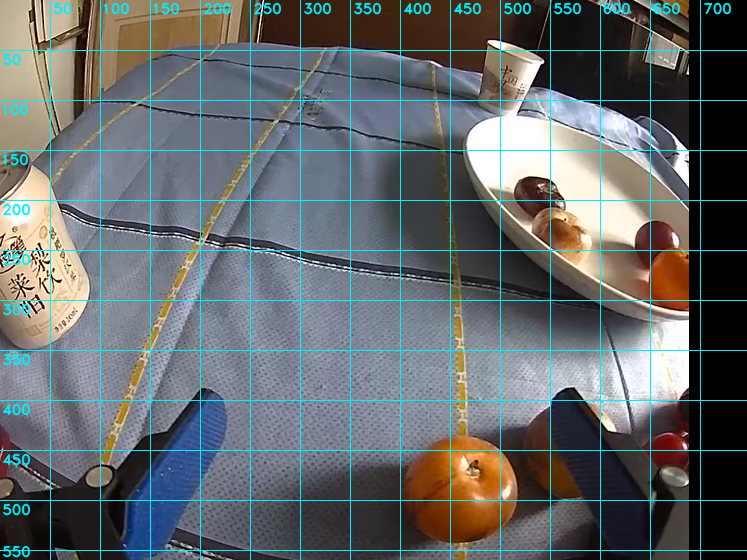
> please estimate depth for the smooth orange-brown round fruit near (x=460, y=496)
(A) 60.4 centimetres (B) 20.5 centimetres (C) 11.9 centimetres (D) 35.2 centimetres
C
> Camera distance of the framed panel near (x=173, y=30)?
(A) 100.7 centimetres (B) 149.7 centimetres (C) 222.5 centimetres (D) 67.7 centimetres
A
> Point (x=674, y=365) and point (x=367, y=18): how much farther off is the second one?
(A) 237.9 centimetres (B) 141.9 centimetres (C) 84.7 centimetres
C
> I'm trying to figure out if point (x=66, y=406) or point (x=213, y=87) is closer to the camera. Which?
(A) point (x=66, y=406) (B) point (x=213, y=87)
A
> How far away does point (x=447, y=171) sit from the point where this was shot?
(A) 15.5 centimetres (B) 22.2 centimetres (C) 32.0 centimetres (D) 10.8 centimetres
C
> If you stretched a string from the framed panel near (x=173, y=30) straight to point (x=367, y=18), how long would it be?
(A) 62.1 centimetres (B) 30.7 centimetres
A
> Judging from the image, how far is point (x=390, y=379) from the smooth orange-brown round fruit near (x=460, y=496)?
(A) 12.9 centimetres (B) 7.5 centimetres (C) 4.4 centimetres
B
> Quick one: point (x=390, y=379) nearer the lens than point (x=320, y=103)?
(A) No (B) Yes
B
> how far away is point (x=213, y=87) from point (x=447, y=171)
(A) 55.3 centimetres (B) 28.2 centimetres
B
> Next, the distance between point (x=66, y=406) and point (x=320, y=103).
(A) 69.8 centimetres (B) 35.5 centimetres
B
